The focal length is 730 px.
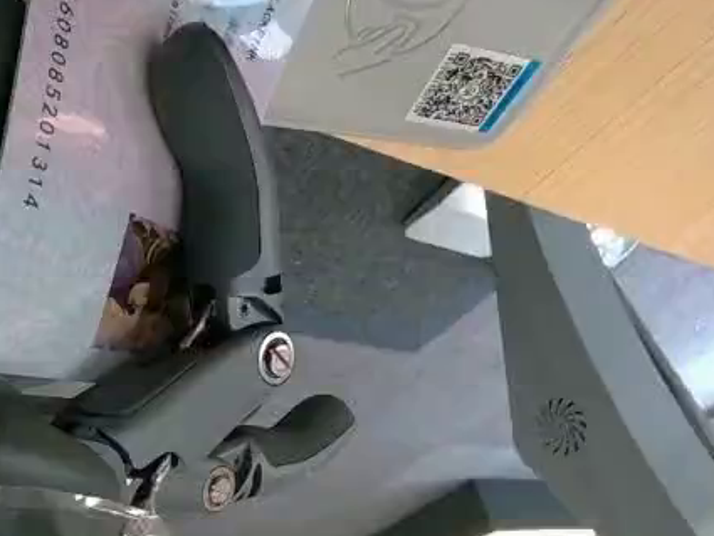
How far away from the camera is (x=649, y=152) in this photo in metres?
0.262

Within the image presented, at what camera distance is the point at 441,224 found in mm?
1535

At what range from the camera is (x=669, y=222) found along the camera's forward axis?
30.5 cm

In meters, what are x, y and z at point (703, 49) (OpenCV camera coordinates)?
(0.099, -0.064, 0.229)

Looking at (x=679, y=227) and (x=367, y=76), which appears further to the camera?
(x=679, y=227)

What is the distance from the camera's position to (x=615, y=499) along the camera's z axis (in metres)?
1.164

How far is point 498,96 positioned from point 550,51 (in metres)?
0.015

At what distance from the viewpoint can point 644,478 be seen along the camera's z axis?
1.140 metres

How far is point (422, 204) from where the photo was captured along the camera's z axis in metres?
1.508

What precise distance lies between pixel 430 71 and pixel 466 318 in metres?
1.836

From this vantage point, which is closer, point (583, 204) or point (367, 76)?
point (367, 76)

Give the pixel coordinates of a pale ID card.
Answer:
[73, 172]

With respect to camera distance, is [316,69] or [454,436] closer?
[316,69]

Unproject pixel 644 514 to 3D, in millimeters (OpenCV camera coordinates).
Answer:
(395, 347, 1131)

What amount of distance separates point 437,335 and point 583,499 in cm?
84.3

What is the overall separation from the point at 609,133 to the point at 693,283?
210.5cm

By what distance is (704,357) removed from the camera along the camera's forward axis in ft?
8.814

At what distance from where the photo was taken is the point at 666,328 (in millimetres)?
2388
